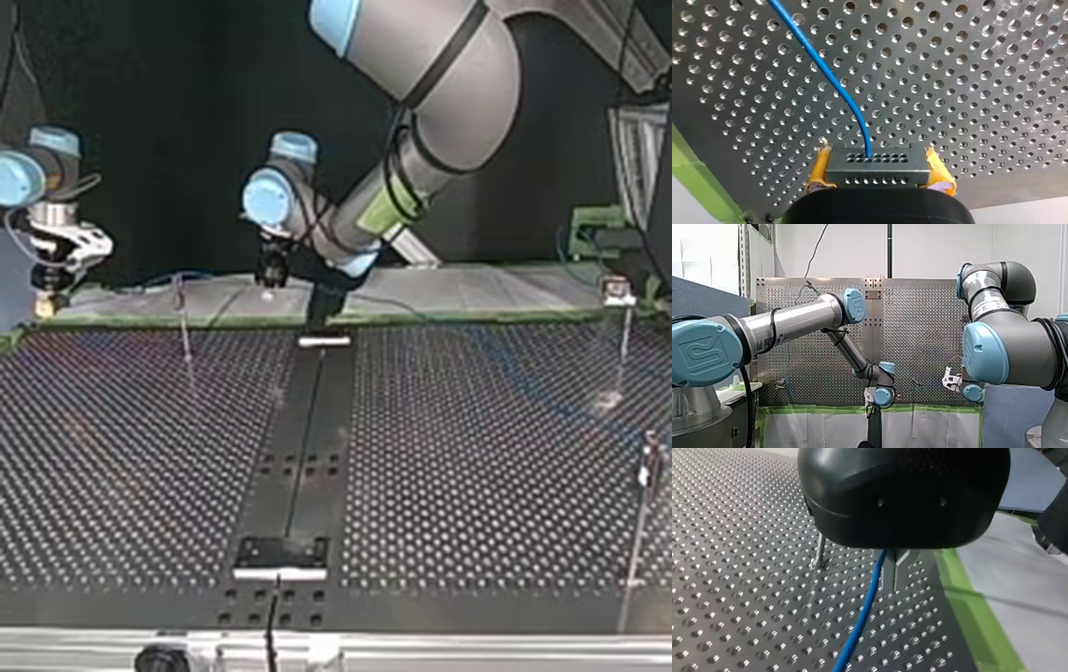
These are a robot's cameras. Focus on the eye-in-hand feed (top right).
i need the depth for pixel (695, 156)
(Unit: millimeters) about 303 mm
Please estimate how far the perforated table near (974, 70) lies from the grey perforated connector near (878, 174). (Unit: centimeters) about 17.2 cm
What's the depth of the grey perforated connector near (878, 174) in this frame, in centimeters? about 10.7 cm
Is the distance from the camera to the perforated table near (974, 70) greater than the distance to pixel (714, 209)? no
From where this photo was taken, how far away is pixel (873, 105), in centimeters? about 26.4 cm
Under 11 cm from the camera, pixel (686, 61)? no
